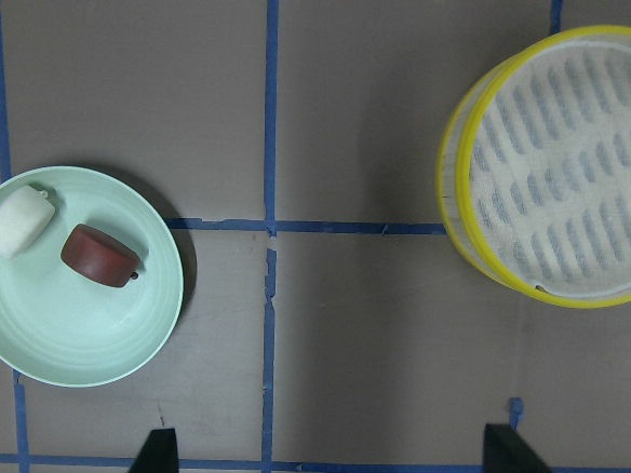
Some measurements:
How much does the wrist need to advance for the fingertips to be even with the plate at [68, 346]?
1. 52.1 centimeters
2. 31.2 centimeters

2

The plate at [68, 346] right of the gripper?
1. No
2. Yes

1

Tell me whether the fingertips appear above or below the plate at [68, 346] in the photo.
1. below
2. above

1

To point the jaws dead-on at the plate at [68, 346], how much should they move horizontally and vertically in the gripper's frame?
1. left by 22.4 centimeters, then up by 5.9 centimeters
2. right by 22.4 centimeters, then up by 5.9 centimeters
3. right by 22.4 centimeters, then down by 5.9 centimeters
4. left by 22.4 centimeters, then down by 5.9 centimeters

4

